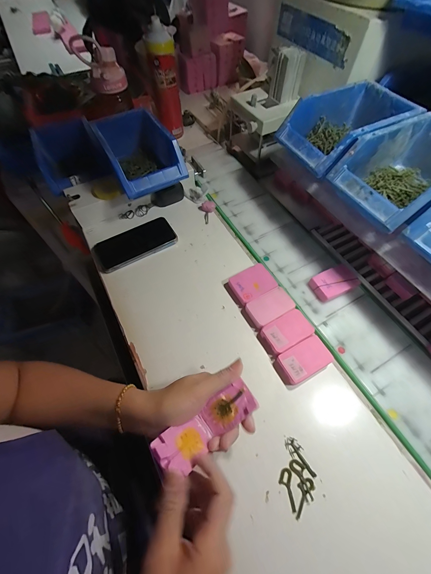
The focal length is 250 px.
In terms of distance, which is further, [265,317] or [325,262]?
[325,262]

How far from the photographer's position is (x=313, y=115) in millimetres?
415

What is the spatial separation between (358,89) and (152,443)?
594 mm

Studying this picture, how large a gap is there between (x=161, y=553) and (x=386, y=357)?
13.84 inches

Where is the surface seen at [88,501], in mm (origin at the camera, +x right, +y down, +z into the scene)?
(-128, 217, 251)

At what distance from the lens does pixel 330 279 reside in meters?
0.407

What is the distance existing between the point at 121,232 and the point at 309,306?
372 millimetres

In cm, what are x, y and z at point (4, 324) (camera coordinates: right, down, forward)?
(-102.7, 18.2, 121.2)

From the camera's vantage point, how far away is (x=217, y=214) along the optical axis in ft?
1.703

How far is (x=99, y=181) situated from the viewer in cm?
50.8

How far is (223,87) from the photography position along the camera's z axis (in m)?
0.817

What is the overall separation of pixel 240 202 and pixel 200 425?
16.49 inches

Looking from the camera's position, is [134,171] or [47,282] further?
[47,282]

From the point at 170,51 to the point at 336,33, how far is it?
12.75 inches

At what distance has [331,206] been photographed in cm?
38.6

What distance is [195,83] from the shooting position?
78.6 cm

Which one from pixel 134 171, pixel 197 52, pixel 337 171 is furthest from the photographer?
pixel 197 52

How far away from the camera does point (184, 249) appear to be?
0.470m

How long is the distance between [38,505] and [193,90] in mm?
1020

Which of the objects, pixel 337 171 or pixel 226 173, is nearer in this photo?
pixel 337 171

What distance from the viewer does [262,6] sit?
2.939ft

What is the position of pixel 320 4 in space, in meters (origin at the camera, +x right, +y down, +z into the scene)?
(0.184, -0.498, 0.438)

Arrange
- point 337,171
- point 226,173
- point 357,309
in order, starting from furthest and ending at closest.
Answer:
1. point 226,173
2. point 357,309
3. point 337,171
